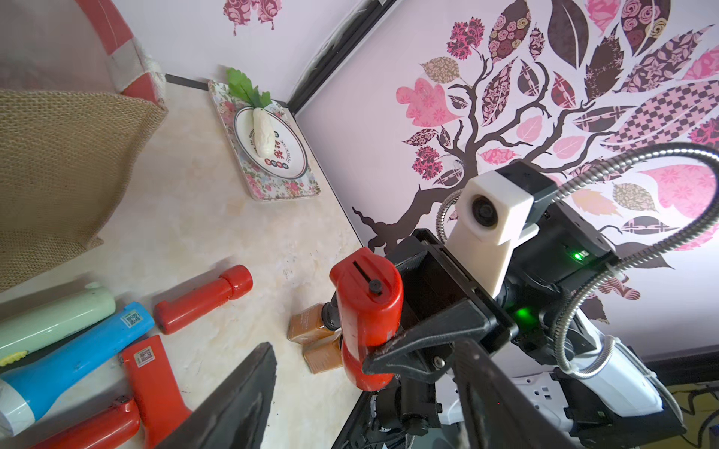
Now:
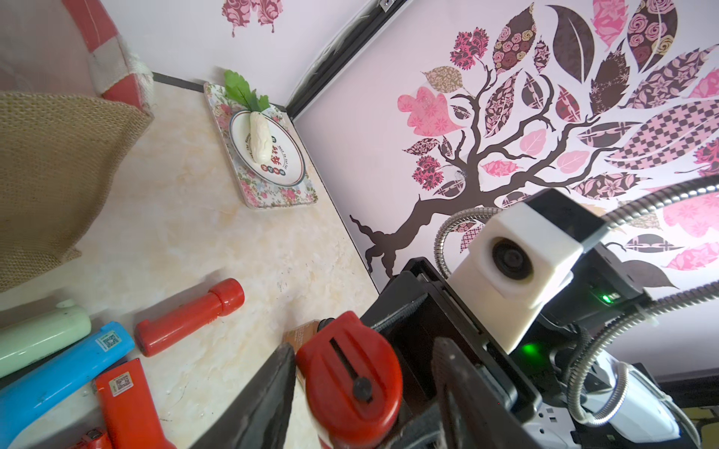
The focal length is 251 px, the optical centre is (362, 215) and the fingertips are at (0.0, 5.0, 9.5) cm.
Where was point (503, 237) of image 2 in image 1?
[477, 194]
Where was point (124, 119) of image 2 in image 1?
[142, 114]
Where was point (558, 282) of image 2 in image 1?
[518, 226]
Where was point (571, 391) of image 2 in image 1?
[557, 344]
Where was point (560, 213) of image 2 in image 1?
[520, 177]
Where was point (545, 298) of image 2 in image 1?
[510, 237]
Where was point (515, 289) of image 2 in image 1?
[488, 232]
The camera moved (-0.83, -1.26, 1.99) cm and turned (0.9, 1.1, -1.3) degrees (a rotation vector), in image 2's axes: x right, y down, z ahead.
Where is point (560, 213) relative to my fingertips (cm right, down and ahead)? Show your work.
Same point in image 1: (520, 177)
Lens distortion: small
Corrected for the turn = (520, 177) rotated by (-0.9, -1.1, 1.3) degrees = (514, 185)
Shift in x = 514 - 560 = -46 px
Pixels from centre = 514 - 362 = 152 px
Depth = (focal length * move right - pixels from centre * move ahead) / shift = (251 * (-0.83) - 152 * 1.99) / (-46) = (-208.33 - 302.48) / (-46) = -510.81 / (-46) = 11.1 cm
Right of the camera = (x - centre x) * depth / focal length = (560 - 362) * 11.1 / 251 = 8.8 cm
Down from the camera = (y - centre y) * depth / focal length = (213 - 215) * 11.1 / 251 = -0.1 cm
From the fingertips = (right, down, depth) - fingertips = (8.8, -0.1, 11.1) - (0.0, 5.0, 9.5) = (8.8, -5.1, 1.6) cm
Would closing now pinch that exact spot? no
